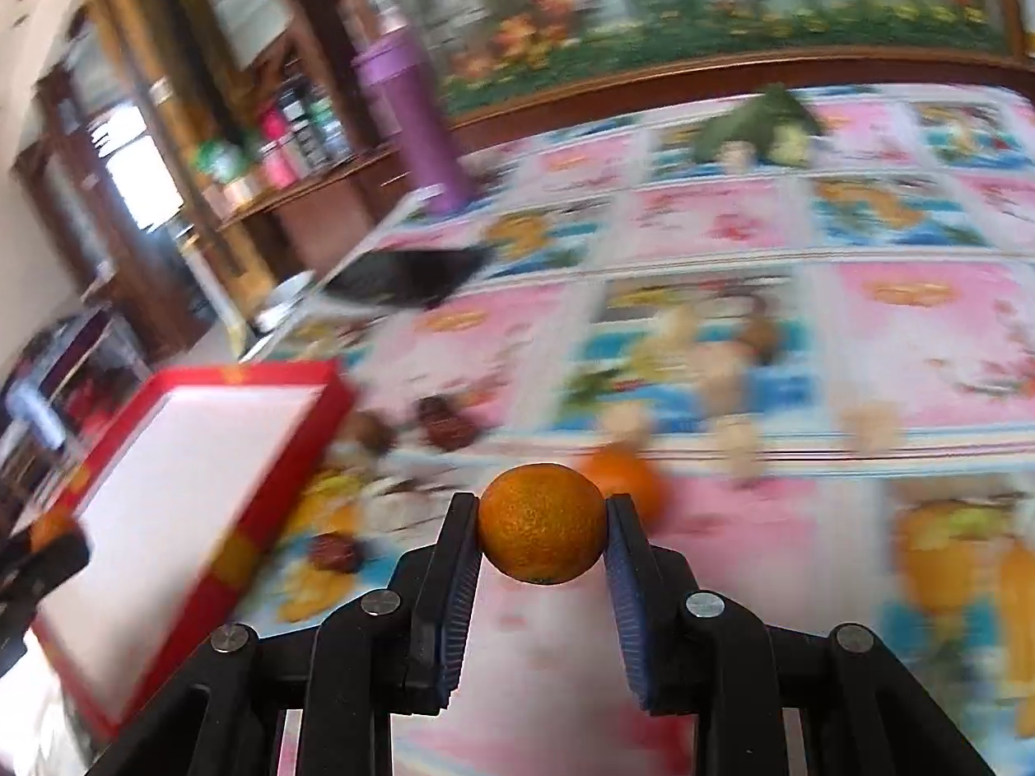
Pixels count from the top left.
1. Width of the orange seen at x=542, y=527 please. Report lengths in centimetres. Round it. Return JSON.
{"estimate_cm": 3}
